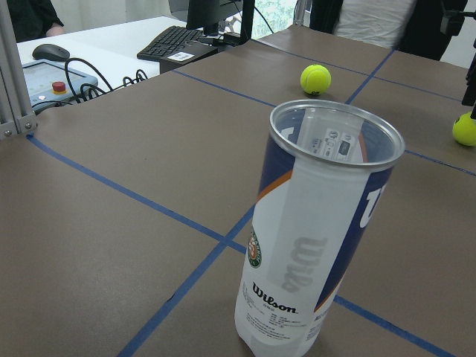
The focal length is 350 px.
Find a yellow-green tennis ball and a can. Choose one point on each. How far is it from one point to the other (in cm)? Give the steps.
Yellow-green tennis ball: at (314, 76), depth ≈ 77.9 cm
Can: at (326, 159), depth ≈ 17.3 cm
Offset across the image ≈ 25.8 cm
Depth offset = 77.9 - 17.3 = 60.6 cm
Total distance = √(offset across the image² + depth offset²) = √(25.8² + 60.6²) = 65.9 cm
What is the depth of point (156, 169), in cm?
50.2
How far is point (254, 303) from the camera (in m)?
0.258
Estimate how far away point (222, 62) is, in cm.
92.4
